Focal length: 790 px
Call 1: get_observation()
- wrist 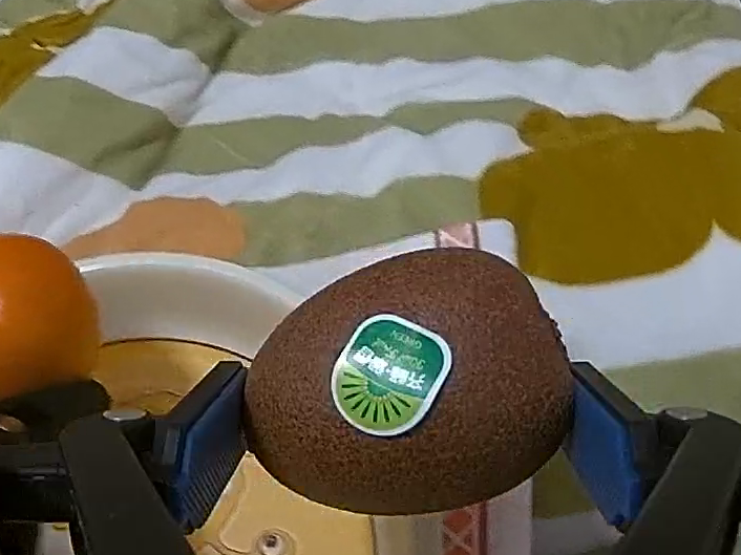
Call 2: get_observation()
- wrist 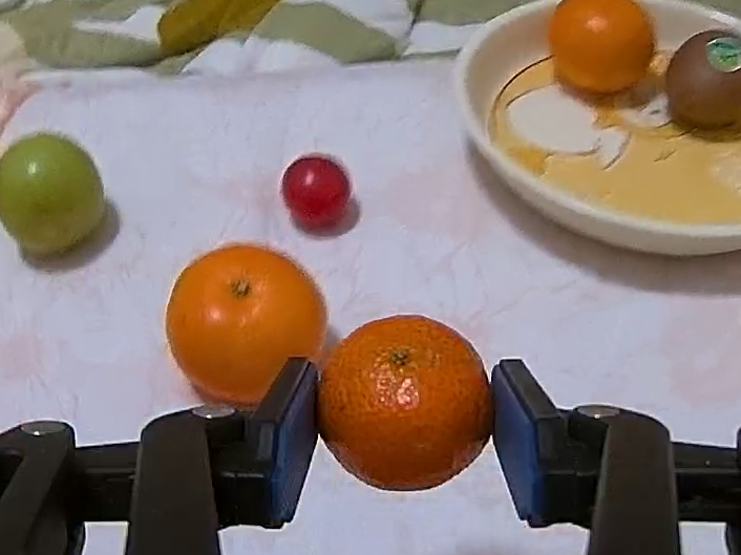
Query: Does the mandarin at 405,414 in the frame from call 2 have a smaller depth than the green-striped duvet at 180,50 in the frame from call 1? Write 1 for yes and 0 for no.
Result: 1
